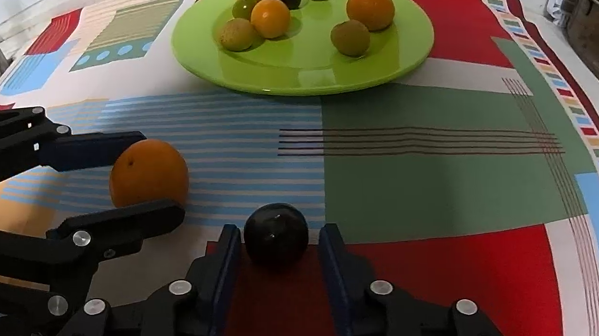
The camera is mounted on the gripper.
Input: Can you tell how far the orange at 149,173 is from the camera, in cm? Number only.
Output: 12.0
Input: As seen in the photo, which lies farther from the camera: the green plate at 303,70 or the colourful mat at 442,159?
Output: green plate
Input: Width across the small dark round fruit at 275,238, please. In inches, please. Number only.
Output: 1.0
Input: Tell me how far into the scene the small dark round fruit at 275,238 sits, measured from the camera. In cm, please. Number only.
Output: 10.9
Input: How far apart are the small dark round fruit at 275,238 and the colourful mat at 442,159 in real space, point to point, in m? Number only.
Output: 0.107
